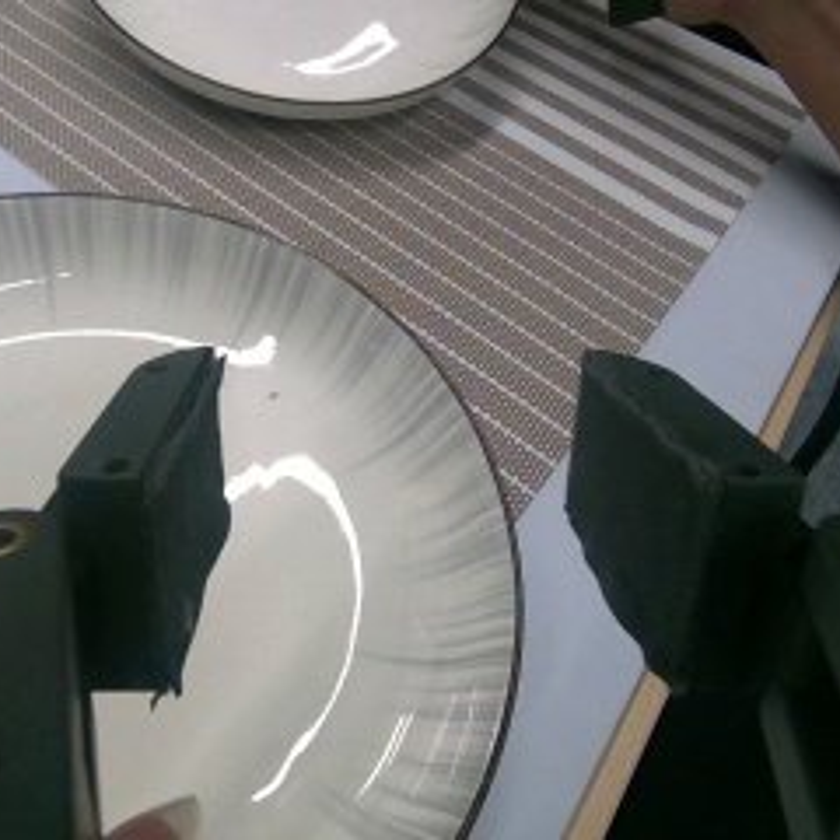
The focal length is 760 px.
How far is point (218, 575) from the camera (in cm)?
17.1
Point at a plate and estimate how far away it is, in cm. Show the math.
Pixel: (309, 61)
Opposite edges: (141, 59), (477, 59)
Apparent size = 477 − 141 = 336 px
True size ≈ 12.3 cm
Depth = focal length × true size / apparent size = 760 × 12.3 / 336 = 27.8 cm
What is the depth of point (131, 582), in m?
0.077
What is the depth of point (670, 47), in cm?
37.5
